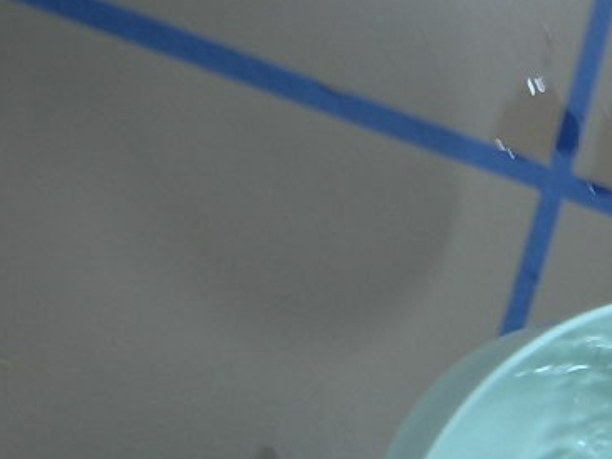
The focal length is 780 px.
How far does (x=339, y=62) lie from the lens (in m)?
0.292

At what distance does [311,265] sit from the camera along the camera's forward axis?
0.982 ft

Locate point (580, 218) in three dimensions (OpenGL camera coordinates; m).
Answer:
(0.114, 0.005, -0.320)

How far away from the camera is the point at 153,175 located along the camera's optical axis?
0.929 feet

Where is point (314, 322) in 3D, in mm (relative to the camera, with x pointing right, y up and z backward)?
(3, -36, -302)

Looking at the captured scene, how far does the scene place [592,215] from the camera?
321mm

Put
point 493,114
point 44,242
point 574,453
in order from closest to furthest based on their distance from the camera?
point 574,453 → point 44,242 → point 493,114

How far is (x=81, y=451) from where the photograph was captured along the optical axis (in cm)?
29.0

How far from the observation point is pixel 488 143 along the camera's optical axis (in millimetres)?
308

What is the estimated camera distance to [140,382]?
29.1 centimetres

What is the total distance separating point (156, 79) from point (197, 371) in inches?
4.28

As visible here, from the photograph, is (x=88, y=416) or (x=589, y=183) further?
(x=589, y=183)

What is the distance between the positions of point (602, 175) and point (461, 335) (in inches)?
3.50

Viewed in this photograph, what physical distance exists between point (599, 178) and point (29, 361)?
0.233 m

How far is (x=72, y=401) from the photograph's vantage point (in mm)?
287

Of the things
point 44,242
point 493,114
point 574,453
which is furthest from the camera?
point 493,114

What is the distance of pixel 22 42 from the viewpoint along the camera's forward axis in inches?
10.56

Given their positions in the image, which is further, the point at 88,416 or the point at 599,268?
the point at 599,268

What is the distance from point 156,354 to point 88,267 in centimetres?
4.1

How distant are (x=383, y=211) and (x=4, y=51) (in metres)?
0.149

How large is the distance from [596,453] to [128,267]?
167mm

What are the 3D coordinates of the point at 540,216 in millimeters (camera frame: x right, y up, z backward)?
(96, 5, -316)
